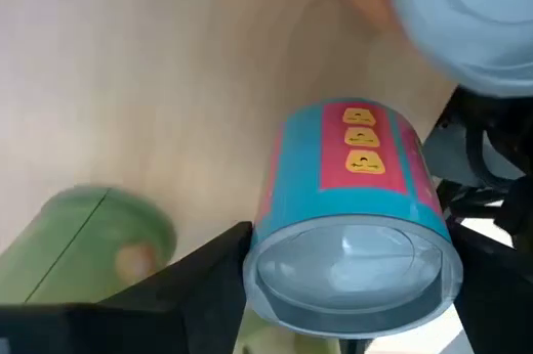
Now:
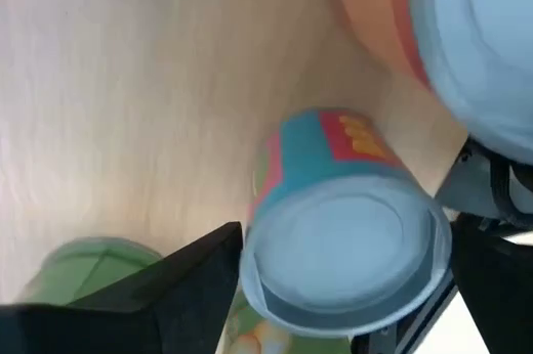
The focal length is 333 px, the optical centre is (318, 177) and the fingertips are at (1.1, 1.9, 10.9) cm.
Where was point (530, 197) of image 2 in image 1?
[501, 162]
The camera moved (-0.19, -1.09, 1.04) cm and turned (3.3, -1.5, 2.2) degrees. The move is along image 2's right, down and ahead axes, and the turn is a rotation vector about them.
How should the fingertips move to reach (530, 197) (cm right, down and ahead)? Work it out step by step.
Match in image 1: (501, 162)
Lens distortion: small
With the camera's turn undone = (501, 162) rotated by (-3.3, 1.5, -2.2) degrees = (512, 174)
Parallax in y = 174 - 197 = -23 px
Pixels from centre = 174 - 177 = -3 px
Depth = (focal length × move down - pixels from centre × move ahead) / parallax = (333 × (-1.09) - (-3) × 1.04) / (-23) = (-362.97 - (-3.12)) / (-23) = -359.85 / (-23) = 15.6 cm
Right of the camera = (x - centre x) × depth / focal length = (530 - 318) × 15.6 / 333 = 9.9 cm
Down from the camera = (y - centre y) × depth / focal length = (197 - 177) × 15.6 / 333 = 0.9 cm
Offset = (right, down, depth) - fingertips = (9.9, 0.9, 15.6) - (1.1, 1.9, 10.9) = (8.8, -1.0, 4.7) cm
Is that point where the fingertips would close? no
